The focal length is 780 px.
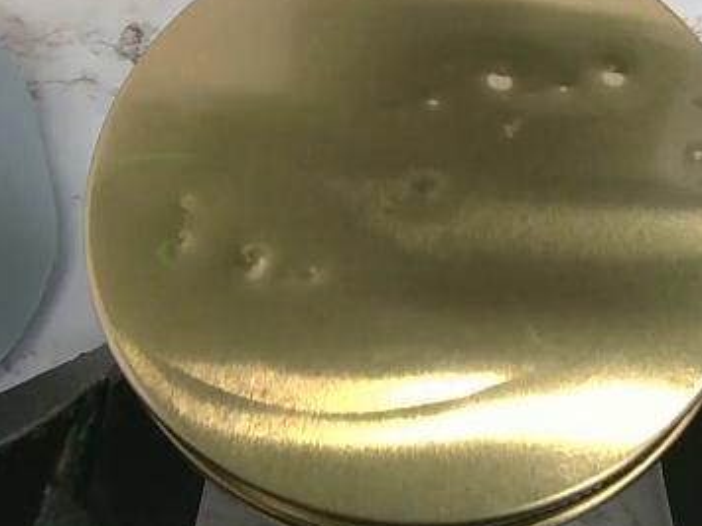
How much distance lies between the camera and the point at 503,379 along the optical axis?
0.264ft

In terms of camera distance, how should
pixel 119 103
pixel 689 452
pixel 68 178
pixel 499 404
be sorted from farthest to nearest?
1. pixel 68 178
2. pixel 689 452
3. pixel 119 103
4. pixel 499 404

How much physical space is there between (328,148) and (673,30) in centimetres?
4.7

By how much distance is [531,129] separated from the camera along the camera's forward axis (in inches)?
3.57

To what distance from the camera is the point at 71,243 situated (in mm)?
172

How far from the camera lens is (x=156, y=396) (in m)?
0.086

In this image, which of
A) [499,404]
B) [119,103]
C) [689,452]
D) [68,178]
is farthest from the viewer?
[68,178]

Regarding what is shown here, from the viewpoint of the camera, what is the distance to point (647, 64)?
0.092 metres

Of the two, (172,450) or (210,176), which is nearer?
(210,176)

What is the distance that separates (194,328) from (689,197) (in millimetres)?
58

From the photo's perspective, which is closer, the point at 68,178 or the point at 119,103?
the point at 119,103

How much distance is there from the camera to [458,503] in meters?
0.077

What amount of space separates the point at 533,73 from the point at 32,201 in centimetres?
10.4

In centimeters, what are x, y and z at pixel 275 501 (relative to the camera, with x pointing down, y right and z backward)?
(2.5, -0.8, -8.3)

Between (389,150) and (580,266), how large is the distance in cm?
2.6

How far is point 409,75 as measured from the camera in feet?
0.313

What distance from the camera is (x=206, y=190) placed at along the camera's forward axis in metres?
0.094

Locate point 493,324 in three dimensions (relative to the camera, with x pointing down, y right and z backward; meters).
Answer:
(0.007, 0.015, -0.083)

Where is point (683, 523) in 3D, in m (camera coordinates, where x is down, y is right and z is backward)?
(0.043, 0.054, -0.124)

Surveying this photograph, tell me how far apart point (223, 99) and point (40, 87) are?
111 mm

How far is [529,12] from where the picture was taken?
0.097m

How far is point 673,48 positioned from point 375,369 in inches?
2.16
